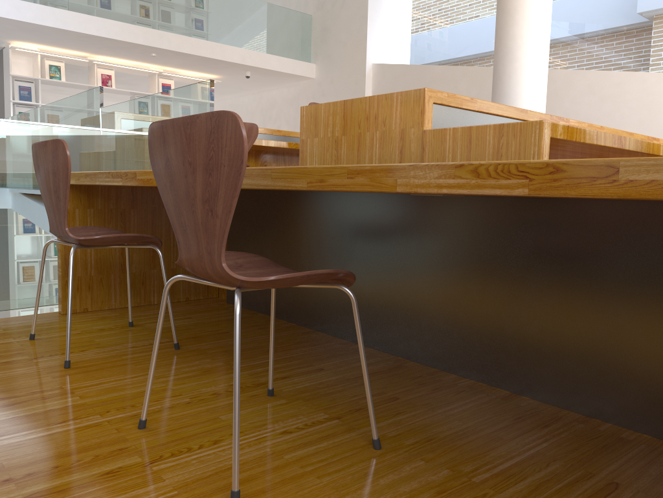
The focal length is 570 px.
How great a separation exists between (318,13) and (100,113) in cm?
567

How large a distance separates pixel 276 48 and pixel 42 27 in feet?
10.7

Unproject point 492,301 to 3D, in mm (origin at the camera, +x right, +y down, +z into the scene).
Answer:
(471, 153, 1681)

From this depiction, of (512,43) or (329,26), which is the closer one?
(512,43)

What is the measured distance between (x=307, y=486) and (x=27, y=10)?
274 inches

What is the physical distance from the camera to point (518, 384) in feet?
5.34

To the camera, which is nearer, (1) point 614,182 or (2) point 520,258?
(1) point 614,182

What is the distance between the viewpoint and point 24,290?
7.88ft

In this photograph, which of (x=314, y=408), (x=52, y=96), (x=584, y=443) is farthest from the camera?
(x=52, y=96)

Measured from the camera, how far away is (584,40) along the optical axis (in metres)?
6.18

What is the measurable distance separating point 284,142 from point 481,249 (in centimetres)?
317

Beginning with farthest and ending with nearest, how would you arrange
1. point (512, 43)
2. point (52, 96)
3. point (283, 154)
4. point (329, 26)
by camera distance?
point (52, 96) > point (329, 26) > point (283, 154) > point (512, 43)

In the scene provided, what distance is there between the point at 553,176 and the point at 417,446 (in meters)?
0.75

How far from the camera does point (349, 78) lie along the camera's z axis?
847 cm

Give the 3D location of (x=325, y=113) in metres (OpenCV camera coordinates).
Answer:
(-0.03, -0.61, 2.57)

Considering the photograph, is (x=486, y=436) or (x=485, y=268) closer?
(x=486, y=436)

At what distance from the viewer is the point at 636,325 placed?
4.53 feet

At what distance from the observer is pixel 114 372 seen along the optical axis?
5.65 feet

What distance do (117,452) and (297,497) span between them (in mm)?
416

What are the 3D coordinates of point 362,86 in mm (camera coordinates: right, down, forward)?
(452, -2333, 8259)

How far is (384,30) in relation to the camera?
835 centimetres

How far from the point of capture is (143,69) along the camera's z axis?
8364 millimetres

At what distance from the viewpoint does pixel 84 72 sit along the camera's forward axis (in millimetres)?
9160
